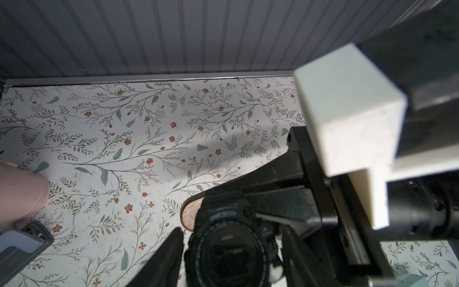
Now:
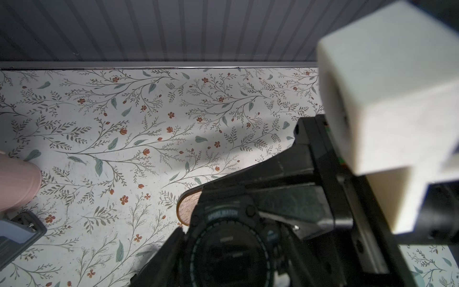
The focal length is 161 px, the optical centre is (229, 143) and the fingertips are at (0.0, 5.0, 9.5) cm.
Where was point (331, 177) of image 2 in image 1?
[319, 180]
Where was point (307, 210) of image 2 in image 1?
[297, 210]
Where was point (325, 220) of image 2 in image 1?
[313, 219]
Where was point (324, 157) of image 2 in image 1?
[312, 162]
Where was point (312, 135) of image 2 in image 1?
[302, 143]
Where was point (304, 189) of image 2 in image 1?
[294, 191]
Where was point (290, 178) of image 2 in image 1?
[283, 182]
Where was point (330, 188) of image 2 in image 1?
[317, 190]
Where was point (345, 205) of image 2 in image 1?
[331, 205]
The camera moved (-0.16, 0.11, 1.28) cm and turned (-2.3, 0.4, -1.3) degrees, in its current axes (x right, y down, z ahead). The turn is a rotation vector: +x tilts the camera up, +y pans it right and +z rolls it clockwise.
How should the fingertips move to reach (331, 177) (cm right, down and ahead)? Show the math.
Same point in image 1: (319, 180)
Lens distortion: small
With the camera's turn undone = (319, 180) rotated by (2.3, -0.4, 1.3) degrees = (316, 175)
Shift in x = 316 - 331 = -15 px
Pixels from centre = 316 - 229 = 87 px
Depth = (focal length * move right - pixels from centre * move ahead) / shift = (161 * (-0.16) - 87 * 1.28) / (-15) = (-25.76 - 111.36) / (-15) = -137.12 / (-15) = 9.1 cm
Right of the camera = (x - centre x) * depth / focal length = (331 - 229) * 9.1 / 161 = 5.8 cm
Down from the camera = (y - centre y) * depth / focal length = (177 - 143) * 9.1 / 161 = 1.9 cm
From the fingertips = (right, down, depth) - fingertips = (5.8, 1.9, 9.1) - (0.0, 5.0, 9.5) = (5.8, -3.1, -0.4) cm
Between the fingers? no
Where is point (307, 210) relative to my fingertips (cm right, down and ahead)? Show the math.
Same point in image 1: (297, 210)
Lens distortion: small
With the camera's turn undone = (297, 210) rotated by (2.3, -0.4, 1.3) degrees = (293, 204)
Shift in x = 293 - 307 = -14 px
Pixels from centre = 293 - 229 = 64 px
Depth = (focal length * move right - pixels from centre * move ahead) / shift = (161 * (-0.16) - 64 * 1.28) / (-14) = (-25.76 - 81.92) / (-14) = -107.68 / (-14) = 7.7 cm
Right of the camera: about 3.7 cm
Down from the camera: about 3.0 cm
From the fingertips = (right, down, depth) - fingertips = (3.7, 3.0, 7.7) - (0.0, 5.0, 9.5) = (3.7, -2.0, -1.8) cm
Between the fingers? no
